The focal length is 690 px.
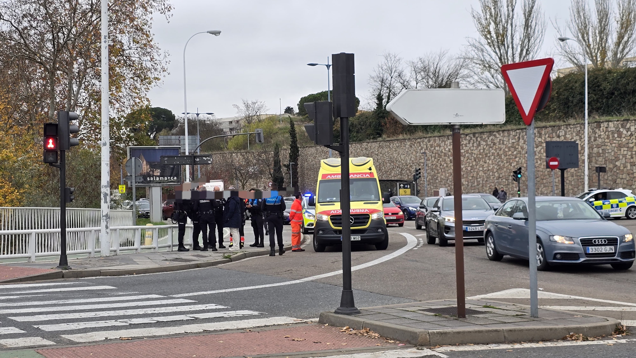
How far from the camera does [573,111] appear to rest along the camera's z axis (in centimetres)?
5106

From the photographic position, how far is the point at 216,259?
699 inches

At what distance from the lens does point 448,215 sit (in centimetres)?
2031

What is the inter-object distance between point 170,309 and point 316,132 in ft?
11.0

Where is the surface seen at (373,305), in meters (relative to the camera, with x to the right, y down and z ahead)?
(0.80, 1.80, 9.78)

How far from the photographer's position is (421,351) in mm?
6547

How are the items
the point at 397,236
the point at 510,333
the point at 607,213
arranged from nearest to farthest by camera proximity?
the point at 510,333
the point at 397,236
the point at 607,213

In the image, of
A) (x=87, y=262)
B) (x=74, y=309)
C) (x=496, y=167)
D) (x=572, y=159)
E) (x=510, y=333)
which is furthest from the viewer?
(x=496, y=167)

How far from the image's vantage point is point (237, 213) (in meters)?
21.1

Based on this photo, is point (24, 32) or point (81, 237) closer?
point (81, 237)

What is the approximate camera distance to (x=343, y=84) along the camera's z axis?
8.27 meters

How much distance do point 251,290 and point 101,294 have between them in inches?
96.4

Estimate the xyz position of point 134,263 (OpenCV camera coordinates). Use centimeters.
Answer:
(-446, 205, 1666)

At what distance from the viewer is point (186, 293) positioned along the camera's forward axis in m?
11.5

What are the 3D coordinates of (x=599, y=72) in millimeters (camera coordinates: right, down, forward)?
(19777, -7502, 48250)

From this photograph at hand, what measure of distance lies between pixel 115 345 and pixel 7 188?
17.6 meters

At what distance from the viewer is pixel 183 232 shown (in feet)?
68.5

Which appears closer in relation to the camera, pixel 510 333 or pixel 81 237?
pixel 510 333

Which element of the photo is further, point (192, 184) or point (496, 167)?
point (496, 167)

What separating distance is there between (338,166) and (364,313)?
12864 mm

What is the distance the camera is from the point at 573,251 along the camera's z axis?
12906mm

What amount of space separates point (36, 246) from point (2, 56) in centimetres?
1642

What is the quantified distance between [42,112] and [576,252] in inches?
1053
